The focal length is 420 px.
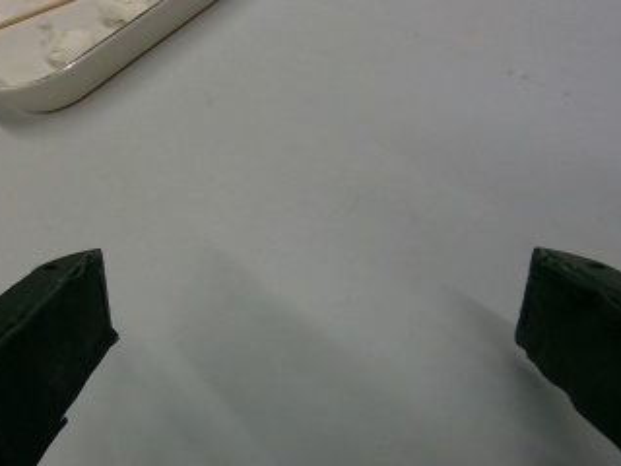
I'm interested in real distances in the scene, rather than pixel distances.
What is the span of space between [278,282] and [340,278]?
1.7cm

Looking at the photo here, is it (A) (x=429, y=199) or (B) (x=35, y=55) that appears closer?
(A) (x=429, y=199)

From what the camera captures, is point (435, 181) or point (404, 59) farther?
point (404, 59)

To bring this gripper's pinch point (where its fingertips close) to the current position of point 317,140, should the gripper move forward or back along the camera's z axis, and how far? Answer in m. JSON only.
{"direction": "forward", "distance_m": 0.036}

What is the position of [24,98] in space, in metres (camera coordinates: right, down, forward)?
(-0.116, -0.055, 0.161)

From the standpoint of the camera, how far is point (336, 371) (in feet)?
0.345

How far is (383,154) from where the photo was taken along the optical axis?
0.468 feet

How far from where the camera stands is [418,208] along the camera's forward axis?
0.130 meters

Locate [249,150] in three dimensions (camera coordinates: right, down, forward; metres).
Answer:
(-0.022, -0.029, 0.150)

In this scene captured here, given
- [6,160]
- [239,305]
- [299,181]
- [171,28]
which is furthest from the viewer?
[171,28]

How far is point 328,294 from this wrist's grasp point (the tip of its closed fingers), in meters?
0.013

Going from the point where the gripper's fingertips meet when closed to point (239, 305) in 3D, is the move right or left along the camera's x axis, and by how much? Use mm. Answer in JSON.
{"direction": "left", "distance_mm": 19}

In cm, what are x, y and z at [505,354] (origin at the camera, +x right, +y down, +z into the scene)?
(4.6, 2.9, 10.4)

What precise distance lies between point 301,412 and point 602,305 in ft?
0.212

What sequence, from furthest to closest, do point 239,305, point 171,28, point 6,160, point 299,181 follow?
1. point 171,28
2. point 6,160
3. point 299,181
4. point 239,305

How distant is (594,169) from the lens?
0.432ft

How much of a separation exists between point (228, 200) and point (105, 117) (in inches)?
2.97

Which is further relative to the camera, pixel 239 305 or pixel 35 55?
pixel 35 55

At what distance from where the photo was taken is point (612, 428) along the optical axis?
7.1cm

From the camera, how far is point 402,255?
12.1 centimetres

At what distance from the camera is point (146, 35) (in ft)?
0.597

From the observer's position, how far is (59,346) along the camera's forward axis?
66 millimetres

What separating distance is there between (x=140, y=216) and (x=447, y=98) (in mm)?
115

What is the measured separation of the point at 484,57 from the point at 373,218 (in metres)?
0.085

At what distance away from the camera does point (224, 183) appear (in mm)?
142

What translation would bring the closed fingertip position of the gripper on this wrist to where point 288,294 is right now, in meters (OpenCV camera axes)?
(-0.005, 0.011, 0.005)

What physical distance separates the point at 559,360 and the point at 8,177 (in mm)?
184
